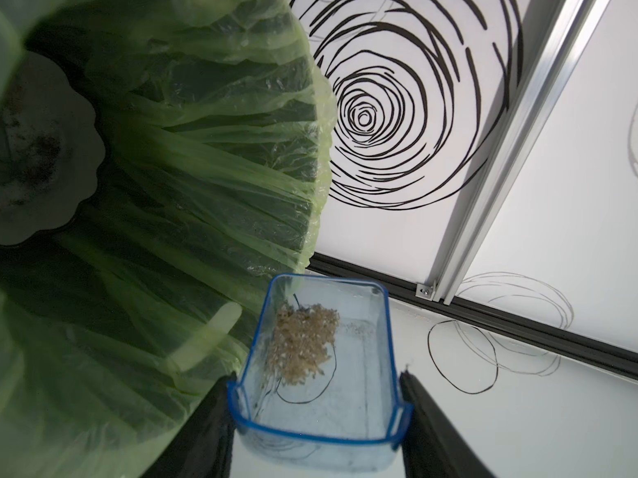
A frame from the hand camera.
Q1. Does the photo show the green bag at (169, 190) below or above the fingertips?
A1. The green bag at (169, 190) appears above the fingertips in the photo.

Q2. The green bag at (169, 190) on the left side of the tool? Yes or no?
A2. yes

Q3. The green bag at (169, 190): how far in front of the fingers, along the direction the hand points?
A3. 16.7 cm along the approach axis.

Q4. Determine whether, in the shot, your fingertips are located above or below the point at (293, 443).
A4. The fingertips appear above the point at (293, 443) in the shot.

